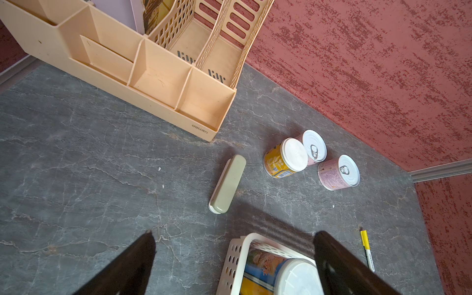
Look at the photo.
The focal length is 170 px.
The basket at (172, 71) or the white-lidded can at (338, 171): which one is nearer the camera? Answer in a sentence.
From the camera's viewpoint, the closer of the basket at (172, 71) and the white-lidded can at (338, 171) is the basket.
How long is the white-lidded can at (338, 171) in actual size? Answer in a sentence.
Measured along its longest side, the white-lidded can at (338, 171) is about 9.7 cm.
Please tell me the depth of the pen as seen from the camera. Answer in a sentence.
From the viewpoint of this photo, the pen is 42.6 cm away.
